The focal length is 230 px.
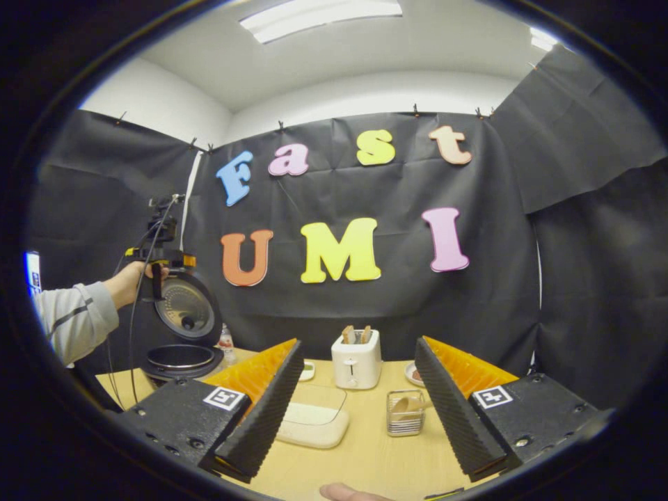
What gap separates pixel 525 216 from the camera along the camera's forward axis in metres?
0.744

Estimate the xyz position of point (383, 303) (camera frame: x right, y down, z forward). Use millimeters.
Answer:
(202, 249, 873)

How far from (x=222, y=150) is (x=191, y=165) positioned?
23.0 centimetres

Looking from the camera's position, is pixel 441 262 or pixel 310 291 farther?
pixel 310 291

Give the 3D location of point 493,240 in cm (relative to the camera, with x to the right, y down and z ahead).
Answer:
(68.9, -5.4, 78.3)

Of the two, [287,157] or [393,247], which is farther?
[287,157]

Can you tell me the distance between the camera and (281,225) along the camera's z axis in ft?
3.478

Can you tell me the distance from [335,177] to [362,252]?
453mm

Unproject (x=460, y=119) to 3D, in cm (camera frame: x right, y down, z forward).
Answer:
(74.4, -92.3, 96.1)

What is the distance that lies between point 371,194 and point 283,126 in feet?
2.729

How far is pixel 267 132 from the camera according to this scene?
1202mm

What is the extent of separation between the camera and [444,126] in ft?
3.200

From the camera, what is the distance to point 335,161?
107.9cm

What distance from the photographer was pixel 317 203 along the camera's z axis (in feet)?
3.444

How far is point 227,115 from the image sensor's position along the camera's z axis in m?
1.748

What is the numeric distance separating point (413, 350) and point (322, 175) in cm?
102.6

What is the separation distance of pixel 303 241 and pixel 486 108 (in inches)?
62.07

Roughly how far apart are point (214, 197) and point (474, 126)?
5.196 ft

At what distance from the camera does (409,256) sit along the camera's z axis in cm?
88.5

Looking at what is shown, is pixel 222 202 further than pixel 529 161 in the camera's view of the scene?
Yes

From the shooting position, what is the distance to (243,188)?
1.111 metres
